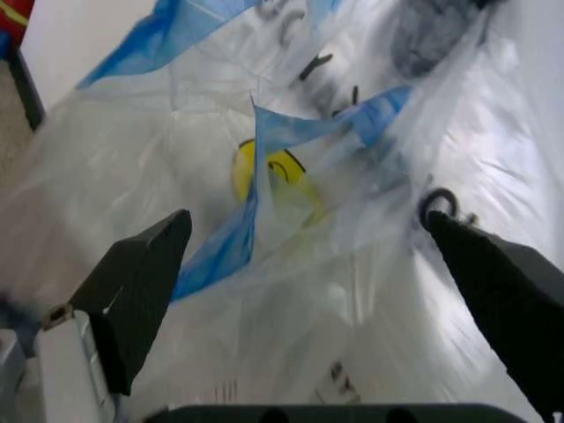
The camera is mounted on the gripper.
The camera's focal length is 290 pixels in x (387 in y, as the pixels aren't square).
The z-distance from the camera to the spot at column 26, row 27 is 70.5 centimetres.
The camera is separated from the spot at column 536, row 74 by 24.0 centimetres.
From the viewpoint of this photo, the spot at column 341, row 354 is 26.4 centimetres away.
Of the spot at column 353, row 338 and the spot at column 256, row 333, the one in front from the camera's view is the spot at column 353, row 338.
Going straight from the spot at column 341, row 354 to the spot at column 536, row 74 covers 24.7 centimetres.
